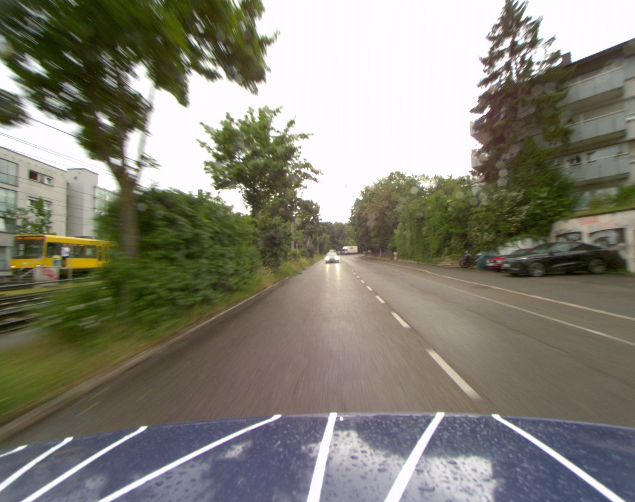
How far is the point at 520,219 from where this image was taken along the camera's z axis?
63.3ft

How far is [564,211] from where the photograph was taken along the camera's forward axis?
1838 cm

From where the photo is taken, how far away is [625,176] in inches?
762

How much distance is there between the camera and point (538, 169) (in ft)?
62.6

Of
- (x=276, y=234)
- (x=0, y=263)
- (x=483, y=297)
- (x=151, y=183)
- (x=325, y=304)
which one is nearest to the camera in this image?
(x=151, y=183)

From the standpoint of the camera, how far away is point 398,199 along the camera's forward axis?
154 feet

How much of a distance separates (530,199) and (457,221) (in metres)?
5.59

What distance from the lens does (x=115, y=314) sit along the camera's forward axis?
264 inches

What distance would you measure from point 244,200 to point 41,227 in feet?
92.0

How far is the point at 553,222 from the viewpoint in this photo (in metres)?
18.7

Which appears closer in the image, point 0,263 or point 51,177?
point 0,263

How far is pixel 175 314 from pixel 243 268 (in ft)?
15.1

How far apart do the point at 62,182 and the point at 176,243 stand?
132 feet

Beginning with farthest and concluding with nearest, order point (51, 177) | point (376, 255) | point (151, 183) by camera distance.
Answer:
point (376, 255) → point (51, 177) → point (151, 183)

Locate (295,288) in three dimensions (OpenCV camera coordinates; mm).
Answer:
(-999, 1770, 14822)

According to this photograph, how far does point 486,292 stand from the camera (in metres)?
12.3

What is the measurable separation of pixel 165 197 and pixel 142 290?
228 centimetres

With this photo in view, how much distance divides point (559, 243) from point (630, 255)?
15.9 ft

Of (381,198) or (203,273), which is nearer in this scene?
(203,273)

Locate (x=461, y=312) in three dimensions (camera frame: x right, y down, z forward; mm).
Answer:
(3878, 1660, 8293)

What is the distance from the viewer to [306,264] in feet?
108

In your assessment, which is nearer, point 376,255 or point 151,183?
point 151,183

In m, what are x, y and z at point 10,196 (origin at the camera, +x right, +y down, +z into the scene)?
(-28.94, -5.12, 31.67)
